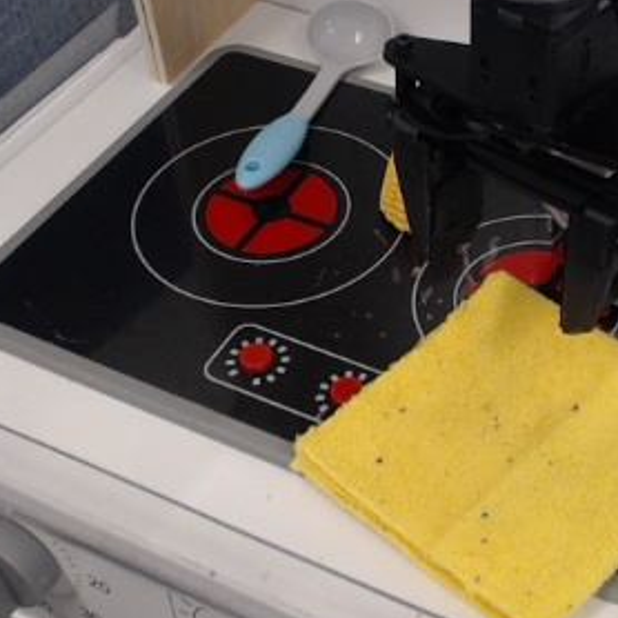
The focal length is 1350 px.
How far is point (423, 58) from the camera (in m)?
0.39
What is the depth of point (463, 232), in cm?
43.5
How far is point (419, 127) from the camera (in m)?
0.40
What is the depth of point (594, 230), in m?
0.37
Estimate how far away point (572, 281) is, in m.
0.39
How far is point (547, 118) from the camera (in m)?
0.36
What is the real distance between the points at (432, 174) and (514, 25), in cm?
6.7
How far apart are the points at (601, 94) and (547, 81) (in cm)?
3.0
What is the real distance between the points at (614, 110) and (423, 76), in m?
0.06
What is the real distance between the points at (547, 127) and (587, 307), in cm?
5.6
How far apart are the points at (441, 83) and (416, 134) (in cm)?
1.9
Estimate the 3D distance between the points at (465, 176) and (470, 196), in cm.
1.0
